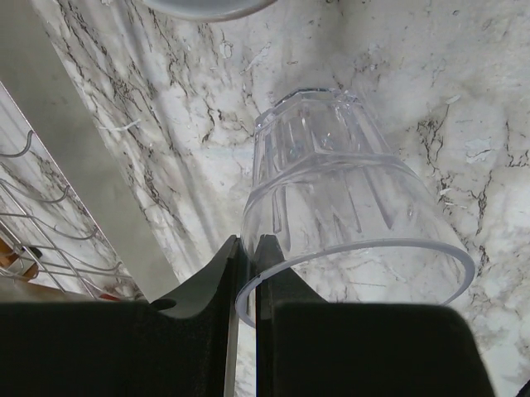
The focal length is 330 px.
- State the distance between the gripper fingertips and the dish rack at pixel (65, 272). Give it in cm.
- ~38.8 centimetres
